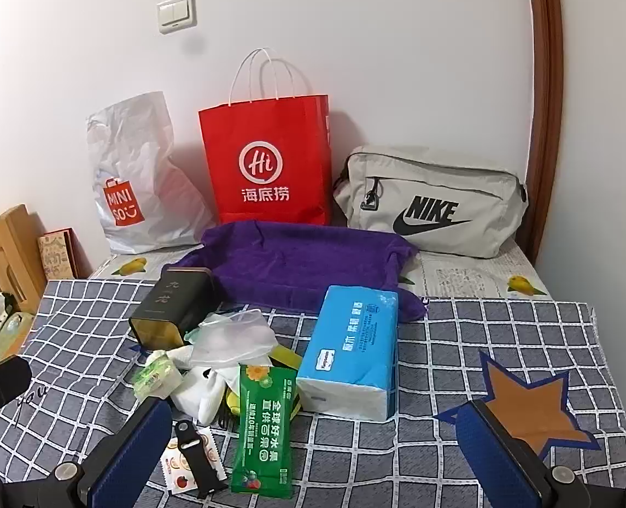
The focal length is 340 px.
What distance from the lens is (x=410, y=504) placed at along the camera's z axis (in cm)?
21.5

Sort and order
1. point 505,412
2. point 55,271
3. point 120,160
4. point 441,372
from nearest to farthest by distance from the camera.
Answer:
point 505,412
point 441,372
point 120,160
point 55,271

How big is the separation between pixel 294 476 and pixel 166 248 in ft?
1.848

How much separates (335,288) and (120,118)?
48.6 cm

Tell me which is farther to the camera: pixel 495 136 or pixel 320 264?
pixel 495 136

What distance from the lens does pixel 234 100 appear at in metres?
0.680

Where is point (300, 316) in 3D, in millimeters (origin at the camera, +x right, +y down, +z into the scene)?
(-17, 87, 462)

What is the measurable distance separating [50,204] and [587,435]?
1318mm

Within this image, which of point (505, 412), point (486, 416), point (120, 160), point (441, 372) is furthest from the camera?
point (120, 160)

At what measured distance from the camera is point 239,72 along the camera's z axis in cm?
64.8

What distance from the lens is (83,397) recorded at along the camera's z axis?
0.328 m

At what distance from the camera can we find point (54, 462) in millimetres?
247

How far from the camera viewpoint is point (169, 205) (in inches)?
24.22

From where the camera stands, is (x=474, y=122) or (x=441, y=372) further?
(x=474, y=122)

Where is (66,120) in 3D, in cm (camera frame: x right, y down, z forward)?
(-67.1, -40.0, 69.7)

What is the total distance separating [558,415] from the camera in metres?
0.268

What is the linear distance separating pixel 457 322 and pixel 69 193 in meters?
1.032

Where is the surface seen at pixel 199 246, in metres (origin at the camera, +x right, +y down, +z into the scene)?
(-0.237, -0.021, 0.682)

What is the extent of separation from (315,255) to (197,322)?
0.824 feet

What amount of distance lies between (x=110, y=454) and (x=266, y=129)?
1.947 ft

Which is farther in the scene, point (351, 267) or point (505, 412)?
point (351, 267)

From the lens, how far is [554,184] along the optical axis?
62.4 centimetres

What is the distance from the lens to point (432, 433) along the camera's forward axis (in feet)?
0.918
